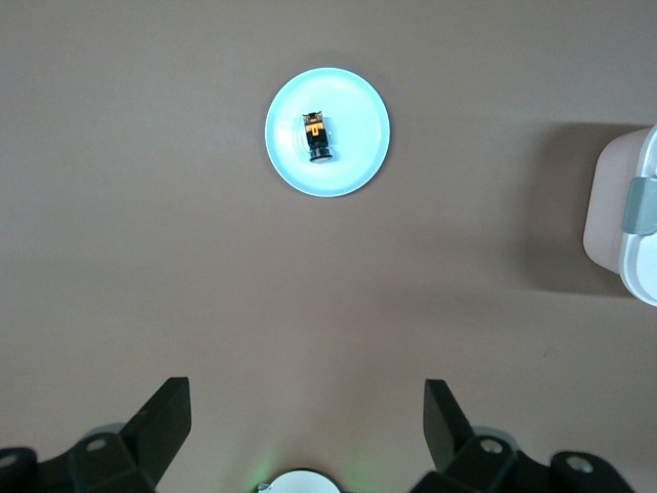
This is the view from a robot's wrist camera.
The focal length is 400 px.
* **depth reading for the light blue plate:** 59.4 cm
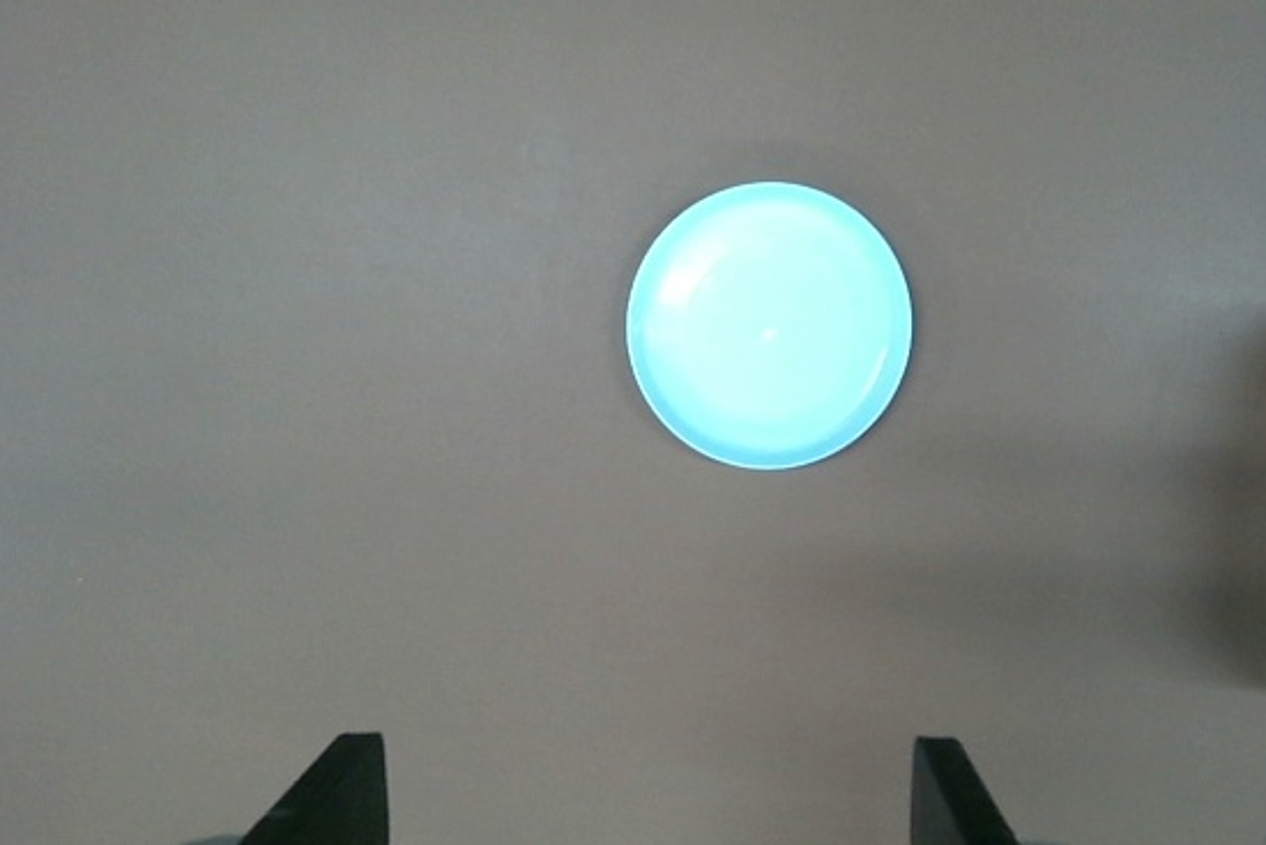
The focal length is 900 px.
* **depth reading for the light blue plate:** 59.3 cm
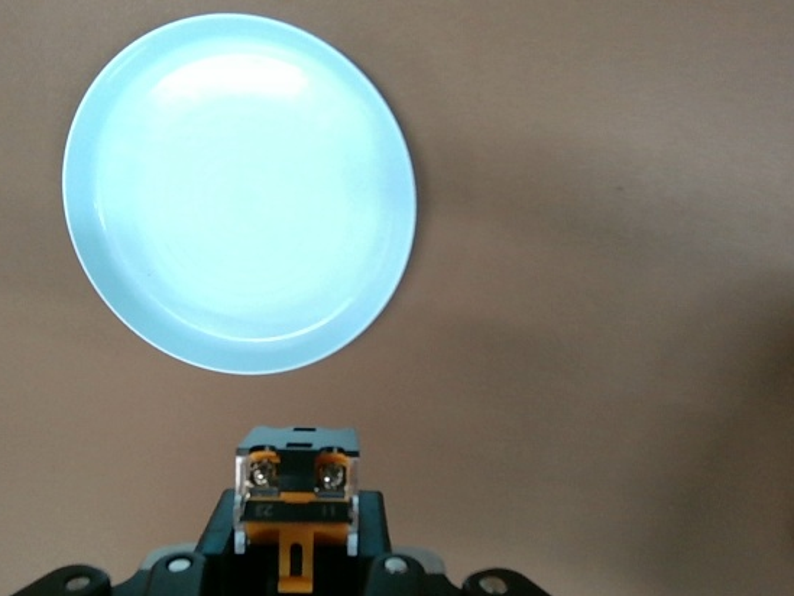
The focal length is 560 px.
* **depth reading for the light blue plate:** 30.1 cm
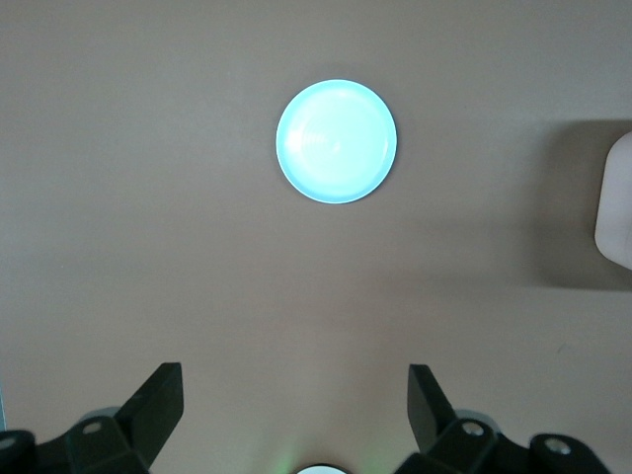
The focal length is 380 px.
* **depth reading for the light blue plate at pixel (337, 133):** 59.7 cm
